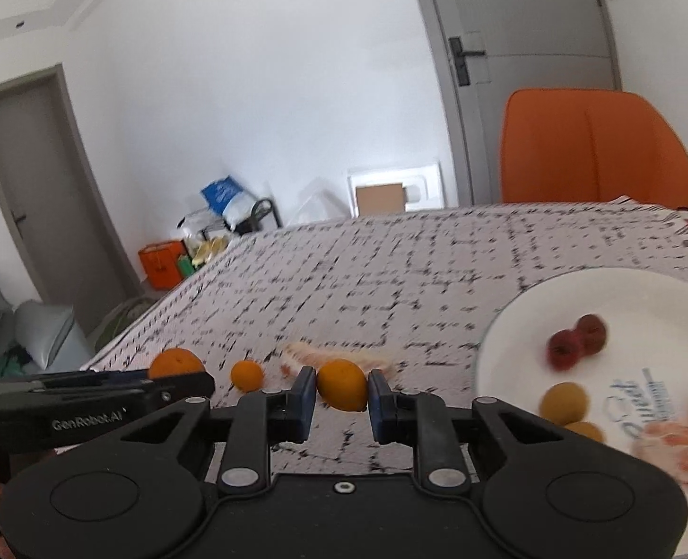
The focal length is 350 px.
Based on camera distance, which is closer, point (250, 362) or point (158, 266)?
point (250, 362)

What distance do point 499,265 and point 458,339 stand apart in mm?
109

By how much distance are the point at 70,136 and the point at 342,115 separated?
6.674 ft

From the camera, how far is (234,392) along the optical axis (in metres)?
0.251

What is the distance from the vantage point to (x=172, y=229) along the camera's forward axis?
2294 millimetres

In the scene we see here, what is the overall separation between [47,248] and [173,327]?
7.716 ft

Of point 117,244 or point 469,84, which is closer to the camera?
point 469,84

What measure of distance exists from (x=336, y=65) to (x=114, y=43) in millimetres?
1661

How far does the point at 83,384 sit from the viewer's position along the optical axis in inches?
7.11

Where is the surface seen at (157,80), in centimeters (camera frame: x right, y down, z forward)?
(-116.1, -125.2, 172.1)

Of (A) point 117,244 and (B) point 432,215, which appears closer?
(B) point 432,215

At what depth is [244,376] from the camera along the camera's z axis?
24.1cm

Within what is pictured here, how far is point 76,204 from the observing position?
78.65 inches

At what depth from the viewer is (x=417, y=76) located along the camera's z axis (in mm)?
1381

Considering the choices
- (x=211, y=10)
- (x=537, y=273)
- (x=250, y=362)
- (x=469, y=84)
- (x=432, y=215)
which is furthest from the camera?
(x=211, y=10)

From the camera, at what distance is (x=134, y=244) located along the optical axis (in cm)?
244.9

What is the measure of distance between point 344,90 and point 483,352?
5.401 ft

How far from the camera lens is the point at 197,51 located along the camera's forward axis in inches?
61.92

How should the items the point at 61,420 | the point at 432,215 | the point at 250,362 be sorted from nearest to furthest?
the point at 61,420
the point at 250,362
the point at 432,215

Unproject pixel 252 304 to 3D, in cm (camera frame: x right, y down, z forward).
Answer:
(-9.6, 2.6, 35.9)

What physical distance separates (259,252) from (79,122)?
9.005ft

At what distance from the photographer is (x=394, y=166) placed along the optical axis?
164.7cm

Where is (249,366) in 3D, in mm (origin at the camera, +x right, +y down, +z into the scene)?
(-69, 63, 246)
